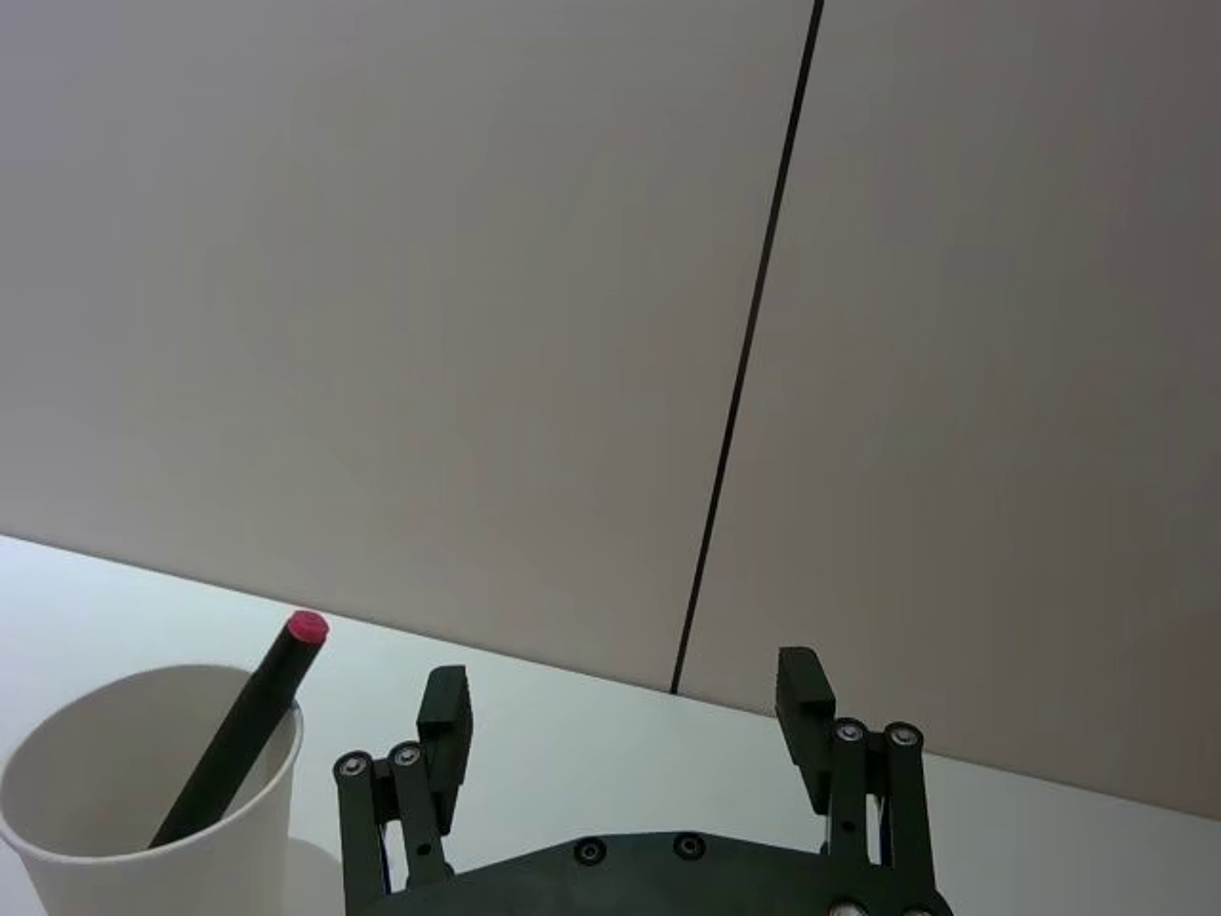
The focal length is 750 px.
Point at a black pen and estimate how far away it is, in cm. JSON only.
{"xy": [264, 697], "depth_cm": 25.6}
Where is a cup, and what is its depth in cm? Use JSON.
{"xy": [96, 777], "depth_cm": 26.2}
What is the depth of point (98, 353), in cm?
43.9
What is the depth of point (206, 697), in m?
0.280
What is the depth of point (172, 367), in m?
0.433
